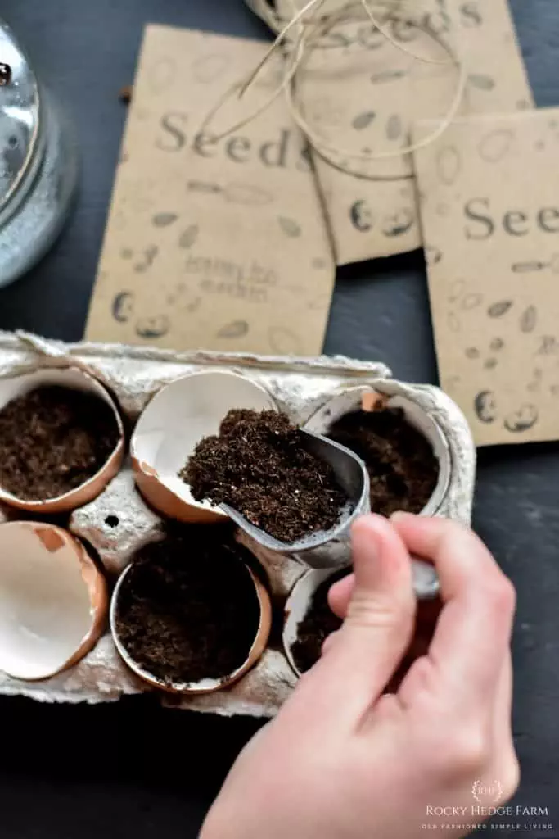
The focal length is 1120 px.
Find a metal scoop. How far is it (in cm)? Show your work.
Pixel: (337, 535)
Opposite edges: (219, 505), (435, 594)
Size in pixels = √((435 - 219)² + (594 - 505)²) = 234 px
Actual size ≈ 5.9 cm
Distance from the camera = focal length · actual size / size in pixels = 1120 · 5.9 / 234 = 28.2 cm
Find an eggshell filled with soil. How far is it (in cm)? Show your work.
Pixel: (191, 613)
Opposite edges: (164, 690), (219, 527)
Size in pixels = √((219 - 164)² + (690 - 527)²) = 172 px
Actual size ≈ 4.8 cm
Distance from the camera = focal length · actual size / size in pixels = 1120 · 4.8 / 172 = 31.3 cm
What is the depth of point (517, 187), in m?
0.355
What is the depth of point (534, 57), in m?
0.364
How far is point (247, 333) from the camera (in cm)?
35.5
